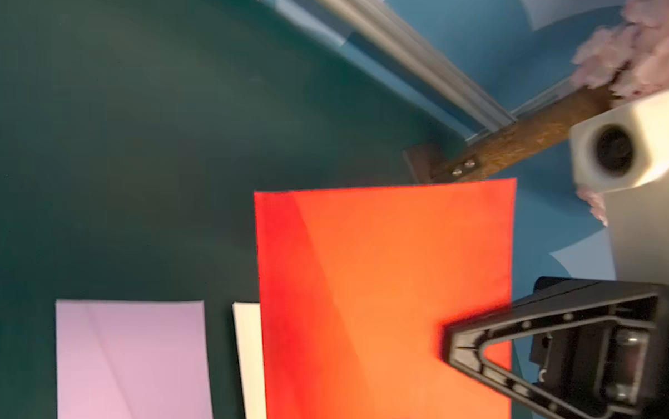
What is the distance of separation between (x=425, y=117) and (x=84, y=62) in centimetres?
58.3

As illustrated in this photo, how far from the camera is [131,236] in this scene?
27.9 cm

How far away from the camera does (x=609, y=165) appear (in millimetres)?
176

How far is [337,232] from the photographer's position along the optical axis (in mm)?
148

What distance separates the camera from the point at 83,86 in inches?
11.84

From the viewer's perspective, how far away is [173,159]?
0.335 metres

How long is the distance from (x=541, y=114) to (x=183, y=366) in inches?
22.19

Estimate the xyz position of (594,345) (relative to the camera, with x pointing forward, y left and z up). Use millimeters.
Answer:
(158, -102, -52)

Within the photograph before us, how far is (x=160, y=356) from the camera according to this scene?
25.7cm

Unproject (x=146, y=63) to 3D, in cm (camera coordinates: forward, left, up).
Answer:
(35.5, 17.7, 12.4)

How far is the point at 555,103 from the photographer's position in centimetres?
59.0

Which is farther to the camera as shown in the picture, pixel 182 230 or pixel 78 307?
pixel 182 230

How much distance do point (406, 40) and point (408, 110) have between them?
0.493 ft

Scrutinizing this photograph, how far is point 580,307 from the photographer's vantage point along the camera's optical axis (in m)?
0.153

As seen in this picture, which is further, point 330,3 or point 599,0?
point 599,0

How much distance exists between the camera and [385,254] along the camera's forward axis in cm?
15.1

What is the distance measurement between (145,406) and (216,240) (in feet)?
0.480

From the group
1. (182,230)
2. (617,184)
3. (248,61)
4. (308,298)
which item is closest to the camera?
(308,298)

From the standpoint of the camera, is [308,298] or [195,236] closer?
[308,298]

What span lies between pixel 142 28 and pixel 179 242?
0.200m

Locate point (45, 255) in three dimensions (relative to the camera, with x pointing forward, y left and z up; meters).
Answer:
(0.230, 0.200, -0.028)

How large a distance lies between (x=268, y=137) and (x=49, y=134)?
0.221m

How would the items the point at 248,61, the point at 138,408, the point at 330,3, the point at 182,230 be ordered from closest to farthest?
the point at 138,408 < the point at 182,230 < the point at 248,61 < the point at 330,3
